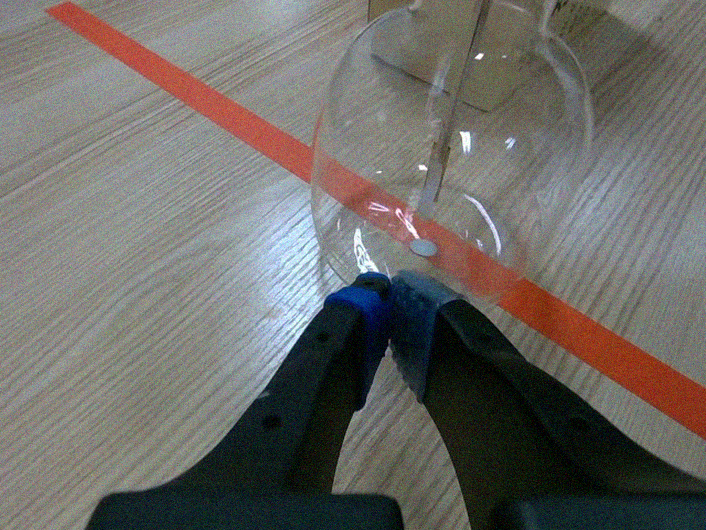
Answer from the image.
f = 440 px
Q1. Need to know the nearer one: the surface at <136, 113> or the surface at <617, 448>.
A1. The surface at <617, 448>.

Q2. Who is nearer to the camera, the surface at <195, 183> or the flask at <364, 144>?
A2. It's the surface at <195, 183>.

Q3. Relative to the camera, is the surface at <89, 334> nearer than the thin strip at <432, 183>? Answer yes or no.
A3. yes

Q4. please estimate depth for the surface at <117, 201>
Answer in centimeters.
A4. The depth is 20.3 cm.

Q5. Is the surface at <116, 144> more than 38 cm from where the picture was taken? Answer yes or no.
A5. no

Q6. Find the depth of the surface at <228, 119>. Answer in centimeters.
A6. Approximately 23.8 cm.

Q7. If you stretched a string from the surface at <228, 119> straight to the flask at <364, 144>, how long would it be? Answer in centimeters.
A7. ~7.8 cm

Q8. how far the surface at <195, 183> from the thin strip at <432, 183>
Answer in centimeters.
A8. I'd say 12.6 cm.

